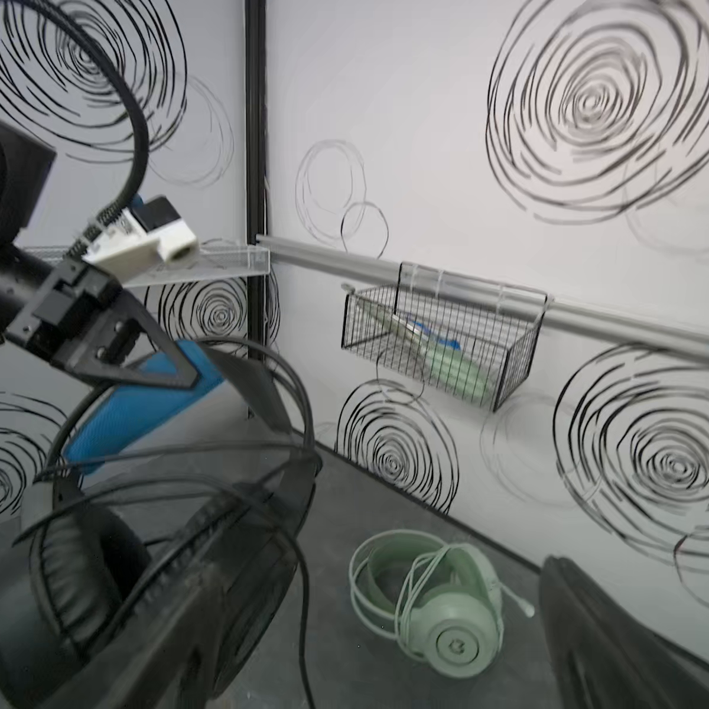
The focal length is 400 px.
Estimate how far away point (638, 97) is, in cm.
50.2
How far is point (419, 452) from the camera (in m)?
0.83
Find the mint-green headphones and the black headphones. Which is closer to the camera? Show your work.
Mint-green headphones: at (442, 621), depth ≈ 47.6 cm
Black headphones: at (71, 569), depth ≈ 19.5 cm
Depths: 19.5 < 47.6
Answer: black headphones
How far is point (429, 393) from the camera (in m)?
0.80
